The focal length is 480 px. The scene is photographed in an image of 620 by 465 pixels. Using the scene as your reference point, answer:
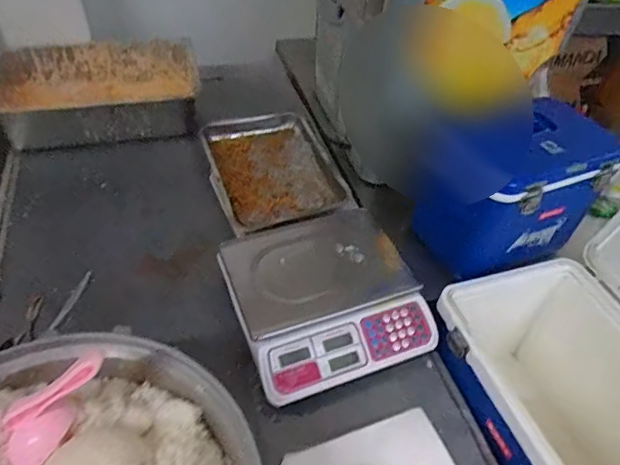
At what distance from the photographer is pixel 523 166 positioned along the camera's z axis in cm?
91.7

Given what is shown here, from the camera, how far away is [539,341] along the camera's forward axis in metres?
1.091

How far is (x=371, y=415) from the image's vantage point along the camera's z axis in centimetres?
82.5

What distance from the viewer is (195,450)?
0.621m

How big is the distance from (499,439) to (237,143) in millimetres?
902

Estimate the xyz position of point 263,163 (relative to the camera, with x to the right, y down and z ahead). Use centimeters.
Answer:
(-11.9, -17.9, 123.3)

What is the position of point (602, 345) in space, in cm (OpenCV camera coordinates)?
(62.9, 24.3, 102.5)

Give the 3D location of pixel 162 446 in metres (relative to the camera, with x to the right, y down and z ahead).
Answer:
(-0.186, 0.270, 0.599)

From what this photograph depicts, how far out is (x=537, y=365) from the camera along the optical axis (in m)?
1.096

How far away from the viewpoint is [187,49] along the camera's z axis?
134.2 centimetres

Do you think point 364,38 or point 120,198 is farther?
point 120,198

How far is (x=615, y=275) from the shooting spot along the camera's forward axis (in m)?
0.907

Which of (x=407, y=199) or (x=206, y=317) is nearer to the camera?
(x=206, y=317)

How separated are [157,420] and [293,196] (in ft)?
2.093

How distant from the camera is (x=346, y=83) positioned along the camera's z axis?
121.2 cm

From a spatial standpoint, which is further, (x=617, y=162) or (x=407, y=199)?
(x=407, y=199)

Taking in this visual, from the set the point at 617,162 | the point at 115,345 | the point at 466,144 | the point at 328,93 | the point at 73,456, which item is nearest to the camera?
the point at 73,456

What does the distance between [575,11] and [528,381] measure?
2.627 feet

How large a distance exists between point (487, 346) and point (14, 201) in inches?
44.99

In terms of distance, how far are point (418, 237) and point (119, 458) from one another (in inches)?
27.35

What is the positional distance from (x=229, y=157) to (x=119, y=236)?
494 mm

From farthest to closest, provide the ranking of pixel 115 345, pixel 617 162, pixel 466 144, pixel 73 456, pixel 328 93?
pixel 328 93, pixel 466 144, pixel 617 162, pixel 115 345, pixel 73 456

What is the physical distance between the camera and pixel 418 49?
0.925m
